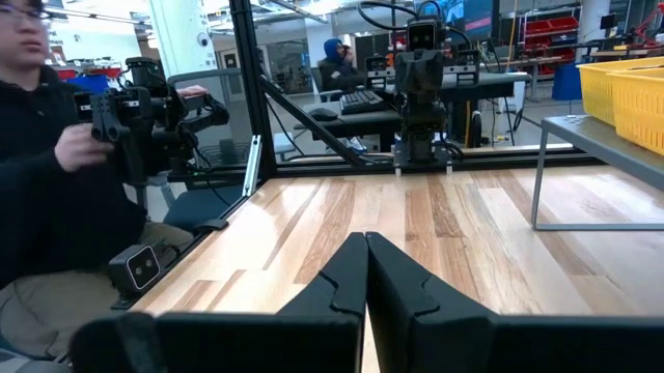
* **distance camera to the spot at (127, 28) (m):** 4.592
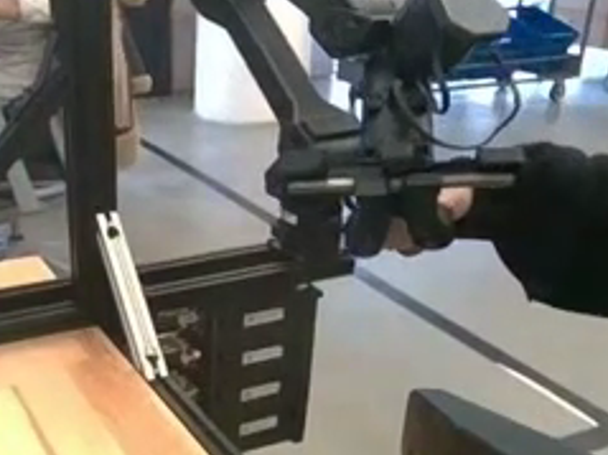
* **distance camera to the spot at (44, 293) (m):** 0.745
